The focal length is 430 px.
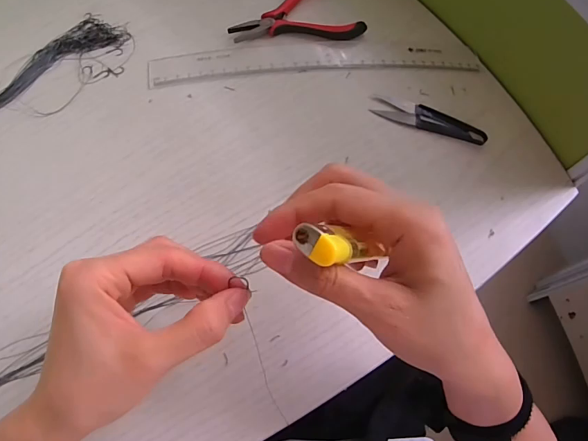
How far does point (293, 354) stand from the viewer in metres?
0.278

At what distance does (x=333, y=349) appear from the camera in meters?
0.282

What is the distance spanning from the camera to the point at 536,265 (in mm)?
1113

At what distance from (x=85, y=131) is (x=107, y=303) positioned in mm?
212

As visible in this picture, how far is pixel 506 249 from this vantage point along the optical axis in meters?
0.317

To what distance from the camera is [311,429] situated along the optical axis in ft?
1.418

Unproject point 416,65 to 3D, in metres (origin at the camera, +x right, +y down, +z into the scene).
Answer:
(0.116, -0.142, 0.362)

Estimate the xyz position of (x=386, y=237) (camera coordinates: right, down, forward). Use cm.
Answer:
(4.0, 0.7, 18.2)

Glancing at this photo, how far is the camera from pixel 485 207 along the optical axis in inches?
12.78

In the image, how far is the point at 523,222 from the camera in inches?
12.86

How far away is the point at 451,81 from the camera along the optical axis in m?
0.361

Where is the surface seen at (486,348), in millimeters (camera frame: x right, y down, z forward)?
(96, 57, 186)

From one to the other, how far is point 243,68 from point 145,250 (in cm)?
21.8

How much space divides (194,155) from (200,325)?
17.7 cm

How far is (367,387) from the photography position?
0.455 m
